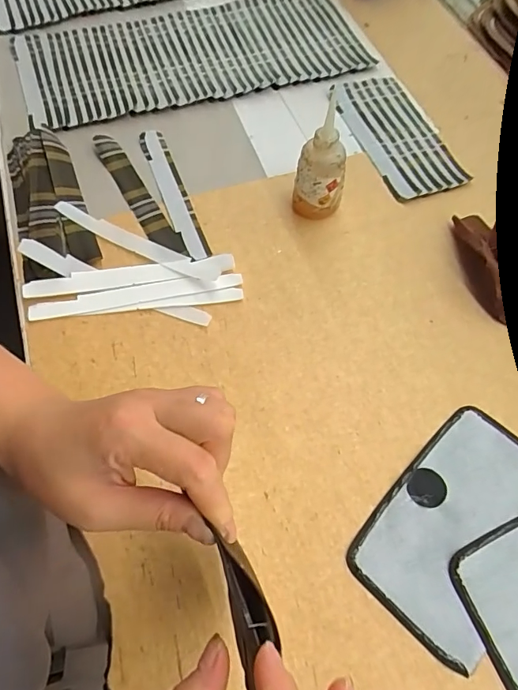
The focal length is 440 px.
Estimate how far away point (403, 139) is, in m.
0.670
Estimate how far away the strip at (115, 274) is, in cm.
56.9
